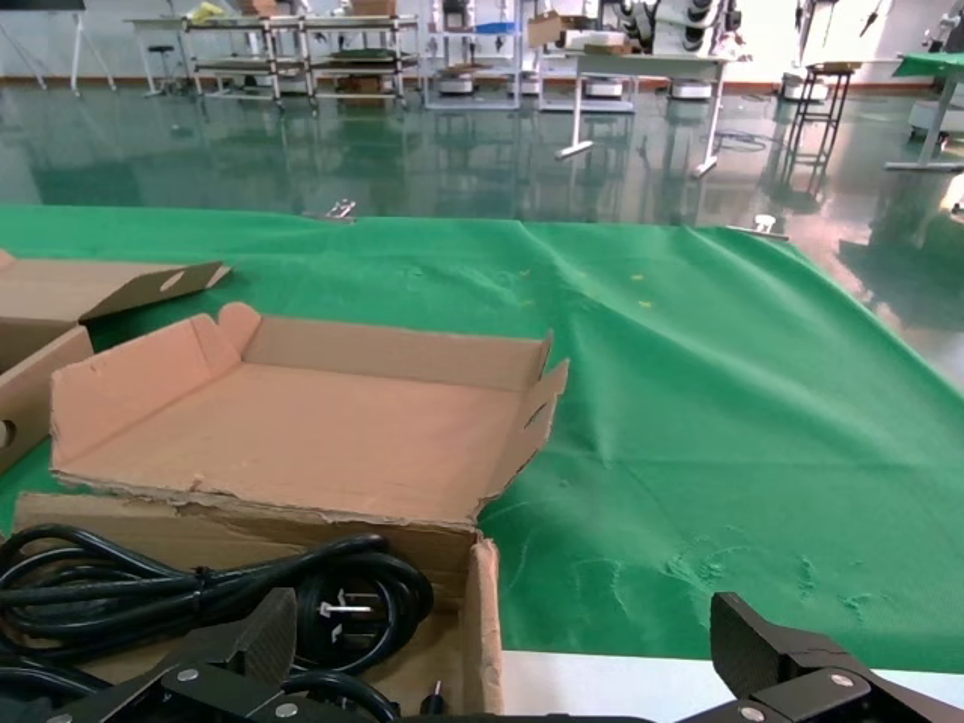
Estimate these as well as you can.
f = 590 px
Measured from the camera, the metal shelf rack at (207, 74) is 199.8 inches away.
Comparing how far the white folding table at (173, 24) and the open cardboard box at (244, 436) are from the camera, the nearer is the open cardboard box.
